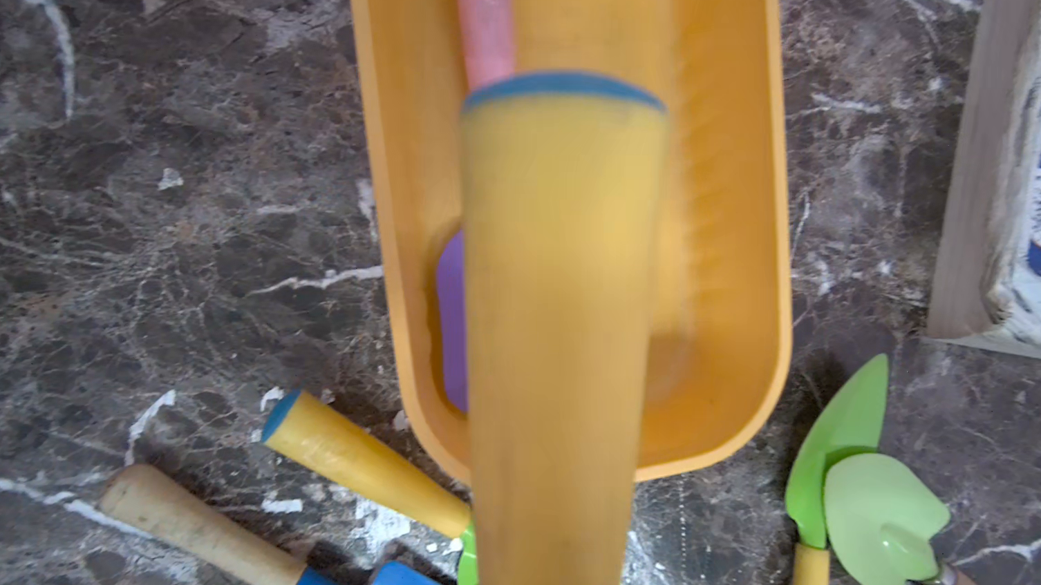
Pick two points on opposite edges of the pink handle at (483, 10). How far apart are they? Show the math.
True size ~ 2.3 cm
Edge pixels: (459, 12), (511, 9)
Apparent size = sqrt((511 - 459)**2 + (12 - 9)**2) = 52 px
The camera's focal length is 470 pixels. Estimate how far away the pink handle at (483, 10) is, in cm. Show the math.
Depth = focal length * true size / apparent size = 470 * 2.3 / 52 = 20.8 cm
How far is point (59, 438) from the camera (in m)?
0.207
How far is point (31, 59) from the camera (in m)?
0.193
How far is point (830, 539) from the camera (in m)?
0.277
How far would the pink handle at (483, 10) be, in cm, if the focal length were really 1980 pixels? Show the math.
Depth = focal length * true size / apparent size = 1980 * 2.3 / 52 = 87.6 cm
